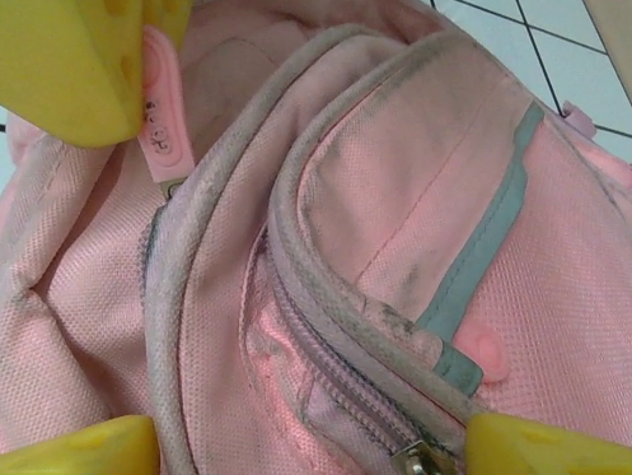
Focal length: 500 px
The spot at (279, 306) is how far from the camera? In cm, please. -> 10.8
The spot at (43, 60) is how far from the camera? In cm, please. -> 8.0
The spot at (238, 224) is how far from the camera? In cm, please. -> 10.6
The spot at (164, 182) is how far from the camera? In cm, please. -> 10.4
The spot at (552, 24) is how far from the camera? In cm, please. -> 45.4
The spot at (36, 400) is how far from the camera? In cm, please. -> 9.5
